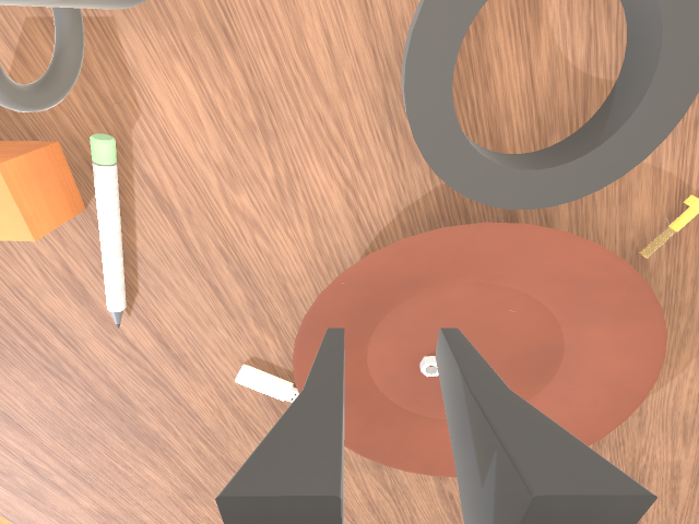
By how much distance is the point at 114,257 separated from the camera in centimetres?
22.8

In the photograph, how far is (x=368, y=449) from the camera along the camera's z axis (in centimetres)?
29.7

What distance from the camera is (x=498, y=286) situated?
0.227 m

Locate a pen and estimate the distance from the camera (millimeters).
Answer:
[109, 222], 215 millimeters

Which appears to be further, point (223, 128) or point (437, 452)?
point (437, 452)

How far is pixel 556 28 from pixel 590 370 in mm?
204

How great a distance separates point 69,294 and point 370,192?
216mm

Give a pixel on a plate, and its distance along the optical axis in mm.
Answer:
(513, 312), 237 mm

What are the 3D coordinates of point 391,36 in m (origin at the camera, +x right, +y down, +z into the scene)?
(0.018, -0.098, 0.166)

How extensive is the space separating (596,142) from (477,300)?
10.6 cm

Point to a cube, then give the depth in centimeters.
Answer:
[35,190], 18.9 centimeters

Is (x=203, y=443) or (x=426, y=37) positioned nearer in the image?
(x=426, y=37)

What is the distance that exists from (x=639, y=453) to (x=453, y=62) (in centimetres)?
34.1

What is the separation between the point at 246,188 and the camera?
0.686 ft

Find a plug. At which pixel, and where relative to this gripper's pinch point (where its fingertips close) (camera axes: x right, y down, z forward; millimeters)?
(267, 383), offset (-71, 71, 194)

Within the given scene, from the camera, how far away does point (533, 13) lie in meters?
0.159

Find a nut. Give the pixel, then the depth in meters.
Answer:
[426, 367], 0.258 meters

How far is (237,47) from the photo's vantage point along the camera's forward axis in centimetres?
17.3

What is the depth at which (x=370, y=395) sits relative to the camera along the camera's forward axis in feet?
0.929

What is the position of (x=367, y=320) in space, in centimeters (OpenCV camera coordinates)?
(1.1, 3.7, 24.4)

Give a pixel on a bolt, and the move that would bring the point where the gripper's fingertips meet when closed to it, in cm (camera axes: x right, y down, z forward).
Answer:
(674, 226), offset (15.7, -3.7, 10.7)

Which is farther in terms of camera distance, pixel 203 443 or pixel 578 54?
pixel 203 443

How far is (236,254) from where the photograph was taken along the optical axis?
9.16 inches
